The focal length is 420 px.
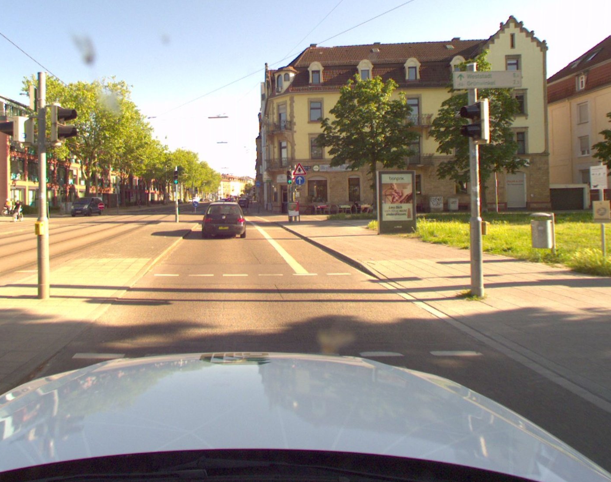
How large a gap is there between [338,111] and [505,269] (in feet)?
63.1

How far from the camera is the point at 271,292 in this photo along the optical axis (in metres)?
7.14

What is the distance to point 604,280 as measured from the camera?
314 inches

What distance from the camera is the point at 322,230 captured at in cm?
1918

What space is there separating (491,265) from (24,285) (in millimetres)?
8987

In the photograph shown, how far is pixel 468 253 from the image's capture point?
36.8 feet

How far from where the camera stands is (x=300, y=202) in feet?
132

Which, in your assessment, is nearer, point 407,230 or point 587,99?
point 407,230

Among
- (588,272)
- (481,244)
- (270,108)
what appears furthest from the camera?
(270,108)

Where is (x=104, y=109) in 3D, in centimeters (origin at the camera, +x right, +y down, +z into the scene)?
(-2291, -1464, 4349)

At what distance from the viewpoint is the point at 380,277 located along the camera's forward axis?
8.58 meters

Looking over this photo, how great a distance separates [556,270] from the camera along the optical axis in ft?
28.8

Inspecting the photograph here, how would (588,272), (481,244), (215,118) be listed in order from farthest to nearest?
(215,118) → (481,244) → (588,272)

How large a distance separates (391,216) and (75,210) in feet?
112

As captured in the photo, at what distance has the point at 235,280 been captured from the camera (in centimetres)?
795

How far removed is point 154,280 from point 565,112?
5331cm

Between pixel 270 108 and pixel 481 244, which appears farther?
pixel 270 108

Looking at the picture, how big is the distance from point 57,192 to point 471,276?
2235 inches

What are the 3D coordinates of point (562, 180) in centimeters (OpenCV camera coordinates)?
(2686, -684, 5098)

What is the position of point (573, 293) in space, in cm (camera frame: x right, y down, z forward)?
(375, 69, 706)

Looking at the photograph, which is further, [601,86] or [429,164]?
[601,86]

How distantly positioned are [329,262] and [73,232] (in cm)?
1407

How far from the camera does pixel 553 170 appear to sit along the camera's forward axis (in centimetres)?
5225
